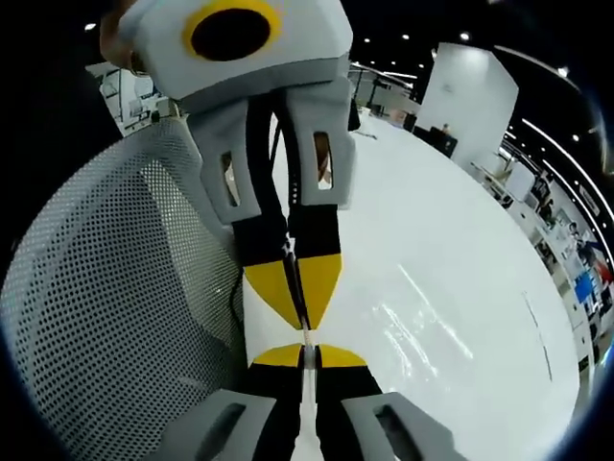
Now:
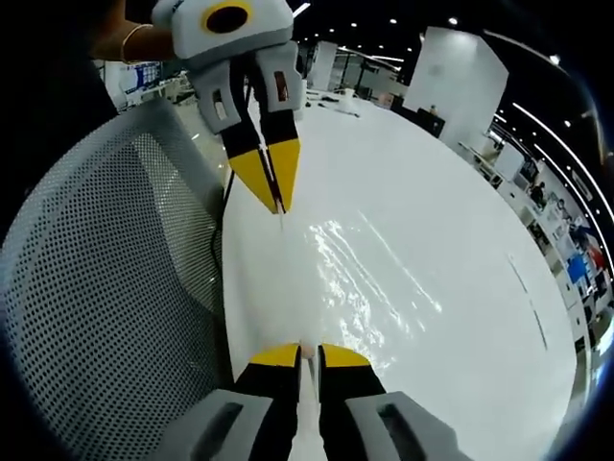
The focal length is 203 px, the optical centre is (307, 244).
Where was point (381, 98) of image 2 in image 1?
[392, 115]
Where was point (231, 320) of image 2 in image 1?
hidden
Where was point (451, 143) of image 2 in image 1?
[463, 163]
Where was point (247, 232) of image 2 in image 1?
hidden
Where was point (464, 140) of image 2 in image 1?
[476, 160]
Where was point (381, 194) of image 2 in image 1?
[404, 232]
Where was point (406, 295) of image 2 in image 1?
[426, 345]
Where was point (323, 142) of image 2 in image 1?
hidden
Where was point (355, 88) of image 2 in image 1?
[368, 106]
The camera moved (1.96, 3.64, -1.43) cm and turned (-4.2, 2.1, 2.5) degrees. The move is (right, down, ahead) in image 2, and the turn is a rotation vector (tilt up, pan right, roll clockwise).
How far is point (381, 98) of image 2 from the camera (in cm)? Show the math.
Same point in image 1: (392, 115)
Lens distortion: too large to triangulate
Depth by eye ~ 403.1 cm
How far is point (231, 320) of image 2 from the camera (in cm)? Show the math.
Same point in image 1: hidden, so can't triangulate
Depth by eye ~ 15.4 cm
